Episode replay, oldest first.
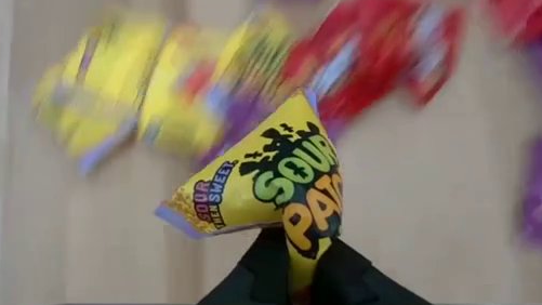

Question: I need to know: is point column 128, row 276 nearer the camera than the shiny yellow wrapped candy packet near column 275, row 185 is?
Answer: no

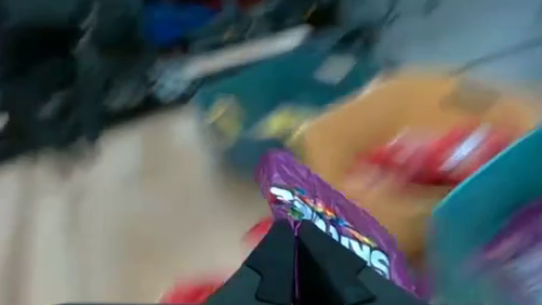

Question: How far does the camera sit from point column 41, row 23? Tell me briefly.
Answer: Somewhere near 289 millimetres.

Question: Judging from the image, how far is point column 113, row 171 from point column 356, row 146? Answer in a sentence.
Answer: They're about 285 millimetres apart.

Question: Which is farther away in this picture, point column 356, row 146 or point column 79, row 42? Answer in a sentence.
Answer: That's point column 356, row 146.

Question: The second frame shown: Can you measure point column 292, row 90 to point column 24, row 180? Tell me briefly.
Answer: About 366 millimetres, straight-line.

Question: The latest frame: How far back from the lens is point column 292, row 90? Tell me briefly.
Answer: Roughly 516 millimetres from the viewpoint.

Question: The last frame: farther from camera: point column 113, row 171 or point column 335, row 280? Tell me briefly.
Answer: Probably point column 113, row 171.

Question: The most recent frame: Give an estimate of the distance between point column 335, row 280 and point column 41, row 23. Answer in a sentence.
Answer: That's roughly 327 millimetres.

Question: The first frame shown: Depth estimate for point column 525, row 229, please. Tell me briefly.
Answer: 211 millimetres.

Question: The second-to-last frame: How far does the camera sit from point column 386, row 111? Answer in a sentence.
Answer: It's 234 millimetres away.

